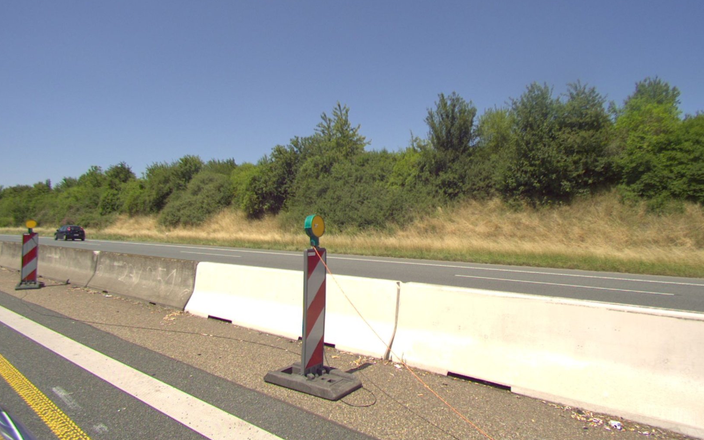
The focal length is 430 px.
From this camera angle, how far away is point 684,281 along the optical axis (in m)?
14.5

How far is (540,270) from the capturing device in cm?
1808

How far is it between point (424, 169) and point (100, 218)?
2051 inches

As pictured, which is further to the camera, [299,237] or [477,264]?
[299,237]

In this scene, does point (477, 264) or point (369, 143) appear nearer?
point (477, 264)

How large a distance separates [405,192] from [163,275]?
25289mm

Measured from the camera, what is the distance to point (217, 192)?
4974 centimetres

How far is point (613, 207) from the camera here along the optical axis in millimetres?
23688

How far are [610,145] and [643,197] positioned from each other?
3673 mm

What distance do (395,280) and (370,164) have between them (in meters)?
23.6

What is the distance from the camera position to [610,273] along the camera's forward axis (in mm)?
17232

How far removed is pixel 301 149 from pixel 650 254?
32.4m

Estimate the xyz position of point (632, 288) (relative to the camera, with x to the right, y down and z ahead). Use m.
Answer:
(7.75, 1.83, 11.91)

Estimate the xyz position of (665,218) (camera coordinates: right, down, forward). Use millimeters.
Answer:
(15834, -56, 21710)

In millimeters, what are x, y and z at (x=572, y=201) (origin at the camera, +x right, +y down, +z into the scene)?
(13197, -1043, 25740)

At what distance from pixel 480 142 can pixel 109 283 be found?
29.4 meters

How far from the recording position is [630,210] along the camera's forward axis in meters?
23.2

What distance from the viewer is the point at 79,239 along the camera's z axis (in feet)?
131

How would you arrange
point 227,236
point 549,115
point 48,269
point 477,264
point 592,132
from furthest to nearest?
point 227,236
point 549,115
point 592,132
point 477,264
point 48,269

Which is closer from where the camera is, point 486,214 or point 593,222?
point 593,222

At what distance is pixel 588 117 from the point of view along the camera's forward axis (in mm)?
25827

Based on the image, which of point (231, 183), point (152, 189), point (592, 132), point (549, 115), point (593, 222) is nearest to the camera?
point (593, 222)

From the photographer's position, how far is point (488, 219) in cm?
2705
